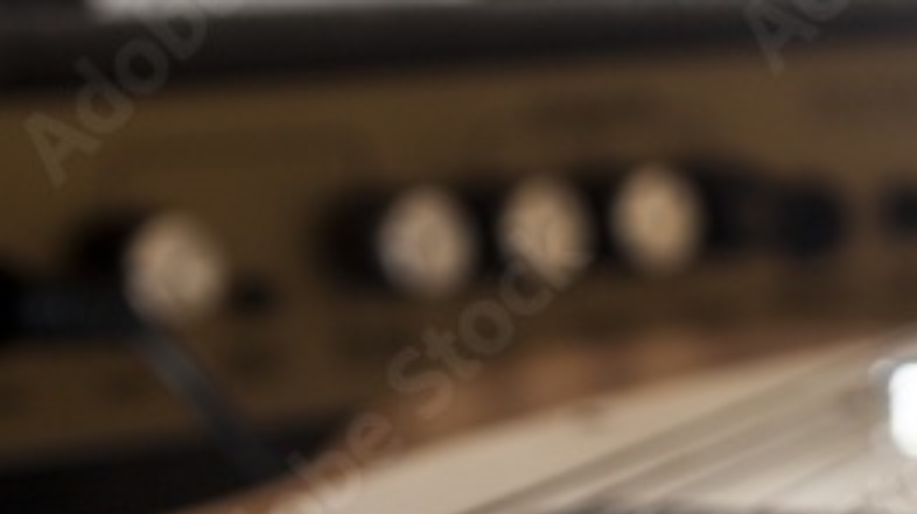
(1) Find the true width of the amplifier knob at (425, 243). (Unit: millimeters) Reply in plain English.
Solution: The amplifier knob at (425, 243) is approximately 19 millimeters in width.
